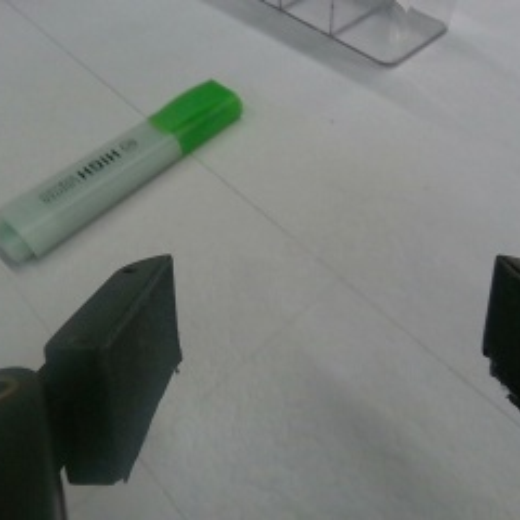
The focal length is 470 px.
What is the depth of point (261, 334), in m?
0.168
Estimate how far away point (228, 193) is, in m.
0.205
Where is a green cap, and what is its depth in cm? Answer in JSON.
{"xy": [200, 115], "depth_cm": 21.4}
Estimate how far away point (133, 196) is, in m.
0.204
